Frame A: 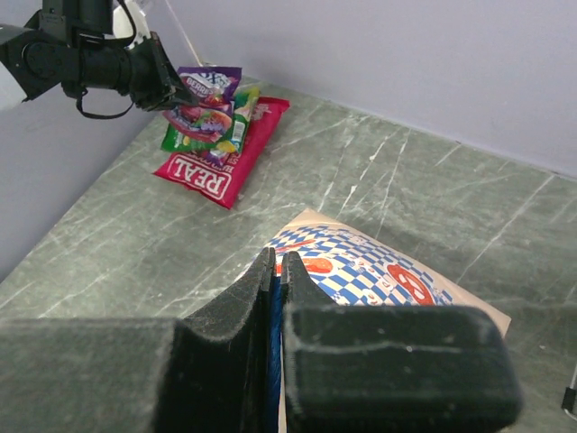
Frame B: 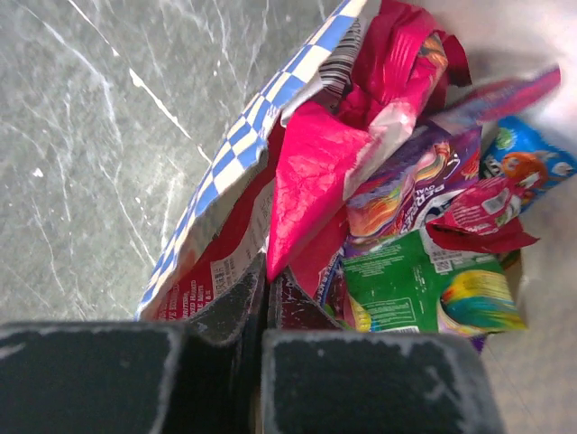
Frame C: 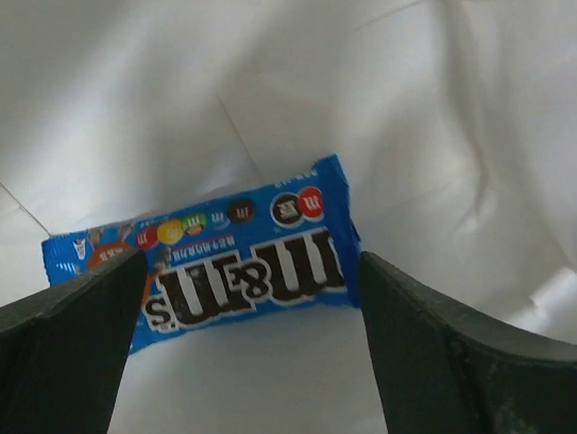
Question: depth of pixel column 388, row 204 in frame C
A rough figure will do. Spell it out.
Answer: Eighteen centimetres.

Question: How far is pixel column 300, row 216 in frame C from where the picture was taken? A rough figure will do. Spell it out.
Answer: Seventeen centimetres.

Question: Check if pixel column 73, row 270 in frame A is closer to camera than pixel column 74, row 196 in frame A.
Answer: Yes.

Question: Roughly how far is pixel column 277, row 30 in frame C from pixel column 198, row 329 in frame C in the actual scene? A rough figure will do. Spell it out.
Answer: Fifteen centimetres.

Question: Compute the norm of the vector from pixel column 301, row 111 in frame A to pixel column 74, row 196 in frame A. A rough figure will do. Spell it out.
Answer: Fifty-two centimetres.

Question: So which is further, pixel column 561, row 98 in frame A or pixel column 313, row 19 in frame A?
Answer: Pixel column 313, row 19 in frame A.

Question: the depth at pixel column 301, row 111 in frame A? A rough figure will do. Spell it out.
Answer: Seventy-three centimetres.

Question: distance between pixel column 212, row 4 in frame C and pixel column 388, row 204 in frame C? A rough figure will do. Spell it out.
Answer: Thirteen centimetres.

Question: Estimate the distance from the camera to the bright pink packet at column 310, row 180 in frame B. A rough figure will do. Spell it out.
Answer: Ten centimetres.

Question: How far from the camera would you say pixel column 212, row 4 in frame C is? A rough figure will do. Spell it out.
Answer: Twenty centimetres.

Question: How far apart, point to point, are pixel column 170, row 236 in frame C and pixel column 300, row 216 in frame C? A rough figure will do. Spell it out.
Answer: Six centimetres.

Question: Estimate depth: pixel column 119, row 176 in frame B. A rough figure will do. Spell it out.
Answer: Forty-two centimetres.

